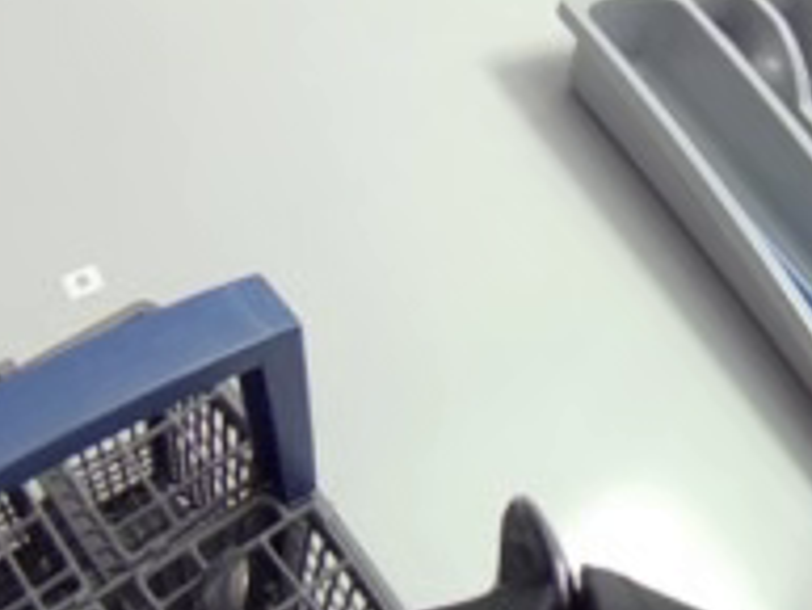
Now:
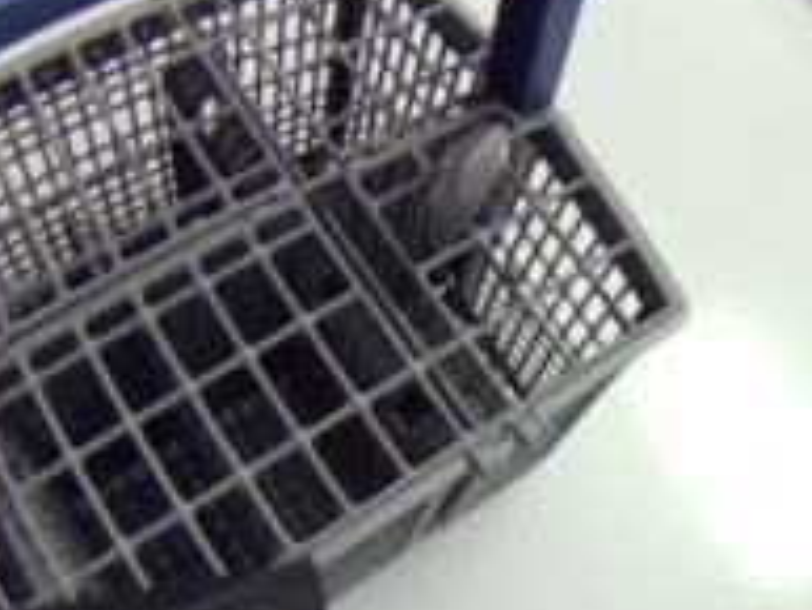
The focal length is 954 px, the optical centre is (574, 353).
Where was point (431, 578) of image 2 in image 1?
out of view
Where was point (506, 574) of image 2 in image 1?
out of view
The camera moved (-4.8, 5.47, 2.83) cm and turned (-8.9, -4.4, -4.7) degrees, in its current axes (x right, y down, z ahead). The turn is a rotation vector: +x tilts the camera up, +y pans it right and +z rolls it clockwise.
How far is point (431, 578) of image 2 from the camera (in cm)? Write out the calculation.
Match in image 1: out of view, so can't triangulate
Depth ≈ 30.3 cm
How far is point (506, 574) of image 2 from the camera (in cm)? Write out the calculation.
Match in image 1: out of view, so can't triangulate
Depth ≈ 31.0 cm
